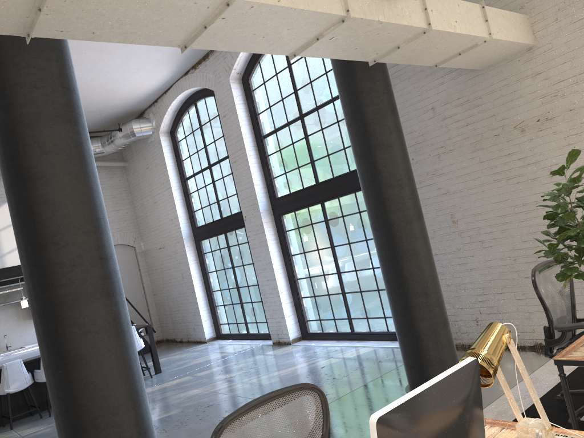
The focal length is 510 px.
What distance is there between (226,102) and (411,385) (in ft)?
19.8

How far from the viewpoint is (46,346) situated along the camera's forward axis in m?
2.85

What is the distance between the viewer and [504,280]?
5.51 m

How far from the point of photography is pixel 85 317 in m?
2.85

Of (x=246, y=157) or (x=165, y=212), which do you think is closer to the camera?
(x=246, y=157)

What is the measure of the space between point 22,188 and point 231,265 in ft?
24.6

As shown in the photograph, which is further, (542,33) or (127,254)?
(127,254)

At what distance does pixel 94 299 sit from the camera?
289cm

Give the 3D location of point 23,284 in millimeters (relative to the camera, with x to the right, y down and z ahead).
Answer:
(-5538, 1198, 10436)

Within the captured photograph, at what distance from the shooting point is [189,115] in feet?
35.0

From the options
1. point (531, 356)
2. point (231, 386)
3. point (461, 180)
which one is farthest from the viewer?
point (231, 386)

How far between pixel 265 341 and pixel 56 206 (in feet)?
23.3

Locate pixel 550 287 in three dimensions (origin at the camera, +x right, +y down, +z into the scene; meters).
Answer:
(1.94, 0.46, 3.80)

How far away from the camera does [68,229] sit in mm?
2873

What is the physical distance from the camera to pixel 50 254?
2.83m

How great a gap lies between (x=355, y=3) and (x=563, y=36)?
2.55 metres

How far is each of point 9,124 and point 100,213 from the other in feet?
2.27

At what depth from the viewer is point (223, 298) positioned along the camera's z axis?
10.8 m

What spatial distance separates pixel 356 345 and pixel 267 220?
2.67 metres

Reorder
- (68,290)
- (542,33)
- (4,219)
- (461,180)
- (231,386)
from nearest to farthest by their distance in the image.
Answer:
(68,290) < (542,33) < (461,180) < (231,386) < (4,219)

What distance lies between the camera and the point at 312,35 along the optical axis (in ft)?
11.1

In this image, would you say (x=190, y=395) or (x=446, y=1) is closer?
(x=446, y=1)

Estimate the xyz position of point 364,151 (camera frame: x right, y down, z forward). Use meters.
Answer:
(0.70, -0.73, 4.87)
